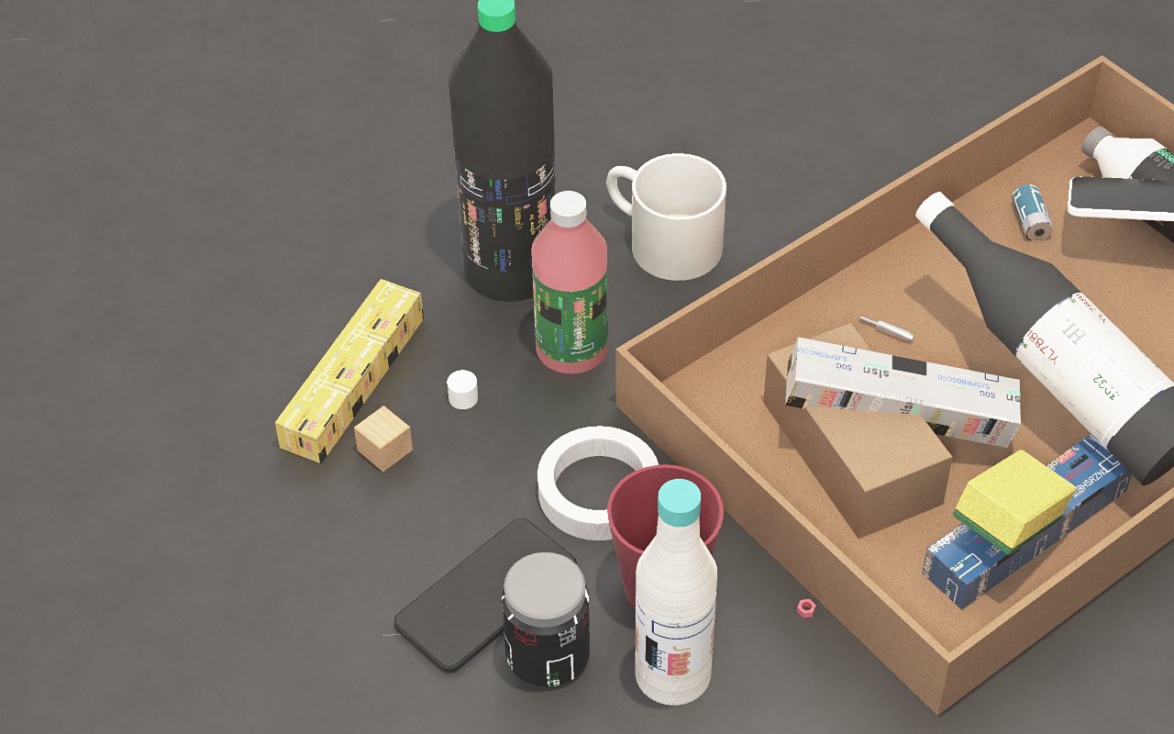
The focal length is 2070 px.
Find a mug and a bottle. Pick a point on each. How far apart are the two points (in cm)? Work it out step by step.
Mug: pixel (677, 197), depth ≈ 194.5 cm
Bottle: pixel (502, 152), depth ≈ 175.4 cm
Offset in the image plane ≈ 15.8 cm
Depth offset = 194.5 - 175.4 = 19.1 cm
Straight-line distance = sqrt(offset in the image plane^2 + depth offset^2) = sqrt(15.8^2 + 19.1^2) = 24.8 cm
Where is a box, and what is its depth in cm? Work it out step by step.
Pixel: (349, 372)
Opposite edges: (326, 353), (374, 387)
Apparent span = sqrt((374 - 326)^2 + (387 - 353)^2) = 59 px
True span ≈ 5.2 cm
Distance = focal length * true span / apparent span = 2070 * 5.2 / 59 = 182.4 cm
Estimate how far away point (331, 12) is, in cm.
216.6
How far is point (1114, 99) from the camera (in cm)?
200.1
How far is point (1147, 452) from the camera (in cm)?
165.9
